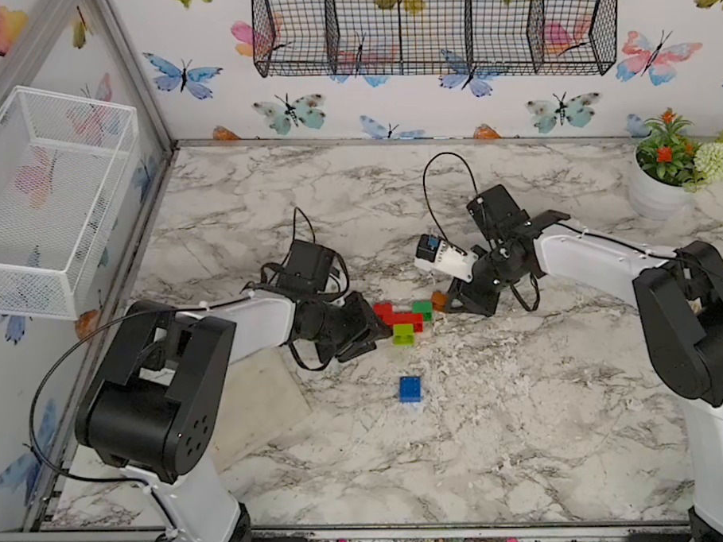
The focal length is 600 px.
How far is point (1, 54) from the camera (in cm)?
80.1
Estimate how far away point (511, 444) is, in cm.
85.9
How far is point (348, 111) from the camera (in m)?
1.228
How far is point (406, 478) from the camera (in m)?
0.827
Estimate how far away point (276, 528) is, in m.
0.789
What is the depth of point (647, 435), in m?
0.865
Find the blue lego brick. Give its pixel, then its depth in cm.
(411, 387), 89.5 cm
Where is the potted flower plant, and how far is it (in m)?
(667, 169), 1.007 m
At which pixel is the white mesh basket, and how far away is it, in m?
(36, 203), 0.885 m
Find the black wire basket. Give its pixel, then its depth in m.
(356, 7), 0.992 m
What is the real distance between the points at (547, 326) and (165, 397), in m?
0.642
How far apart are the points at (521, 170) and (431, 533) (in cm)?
66.6
